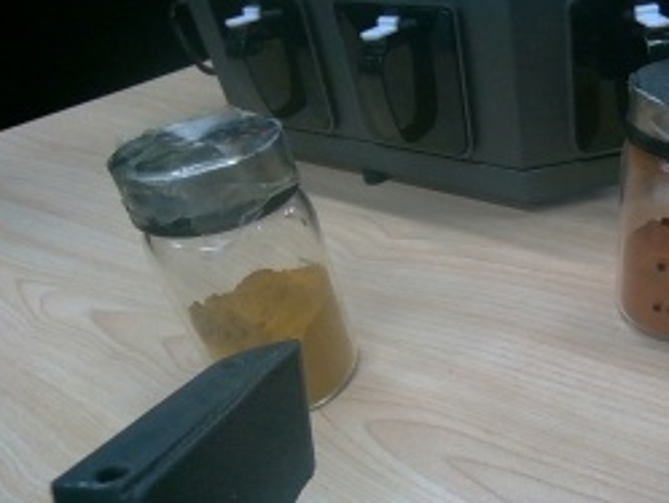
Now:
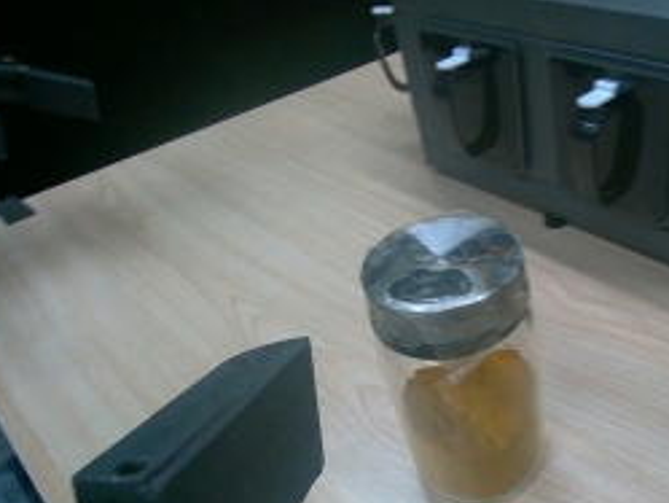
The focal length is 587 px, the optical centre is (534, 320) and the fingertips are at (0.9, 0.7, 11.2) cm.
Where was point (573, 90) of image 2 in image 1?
[358, 31]
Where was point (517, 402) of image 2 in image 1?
[312, 302]
